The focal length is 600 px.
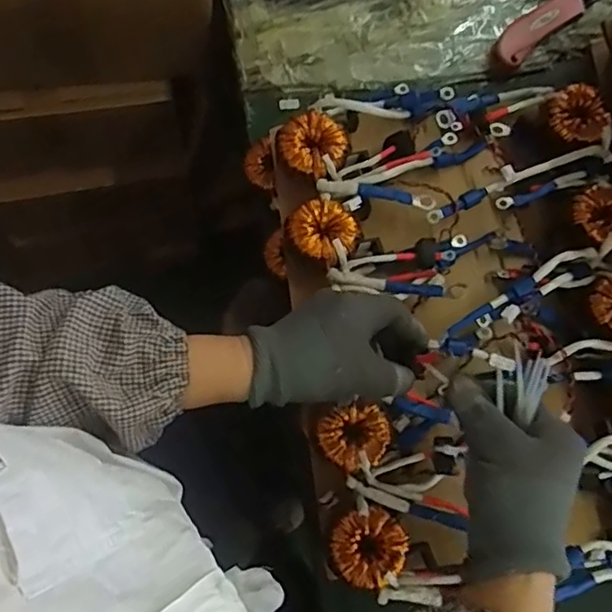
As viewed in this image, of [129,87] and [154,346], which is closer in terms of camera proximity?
[154,346]

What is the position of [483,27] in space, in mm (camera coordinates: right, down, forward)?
(191, -300, 644)

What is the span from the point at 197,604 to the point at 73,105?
25.36 inches

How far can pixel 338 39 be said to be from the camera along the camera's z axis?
0.632m

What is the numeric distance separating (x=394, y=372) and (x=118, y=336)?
0.180m

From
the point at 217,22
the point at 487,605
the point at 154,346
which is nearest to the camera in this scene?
the point at 487,605

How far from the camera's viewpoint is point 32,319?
1.166ft

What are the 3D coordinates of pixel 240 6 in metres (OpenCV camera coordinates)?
(-0.070, -0.319, 0.631)

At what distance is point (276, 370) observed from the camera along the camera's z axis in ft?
1.282

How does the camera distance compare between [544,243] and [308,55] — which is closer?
[544,243]

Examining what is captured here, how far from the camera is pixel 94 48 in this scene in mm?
687

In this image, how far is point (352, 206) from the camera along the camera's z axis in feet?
1.667

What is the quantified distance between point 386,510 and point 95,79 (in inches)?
23.91

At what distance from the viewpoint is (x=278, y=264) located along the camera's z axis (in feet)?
1.803

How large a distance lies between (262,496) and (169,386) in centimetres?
37.1

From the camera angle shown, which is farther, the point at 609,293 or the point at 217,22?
the point at 217,22

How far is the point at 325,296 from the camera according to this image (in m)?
0.421

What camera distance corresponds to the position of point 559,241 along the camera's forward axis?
531 millimetres

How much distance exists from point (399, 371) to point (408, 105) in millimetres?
258

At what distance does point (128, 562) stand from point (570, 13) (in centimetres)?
66.8

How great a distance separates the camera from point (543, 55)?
643 mm

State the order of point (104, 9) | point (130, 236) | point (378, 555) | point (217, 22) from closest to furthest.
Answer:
point (378, 555), point (104, 9), point (217, 22), point (130, 236)

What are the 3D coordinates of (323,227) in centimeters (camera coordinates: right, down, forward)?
(1.4, -6.6, 50.4)
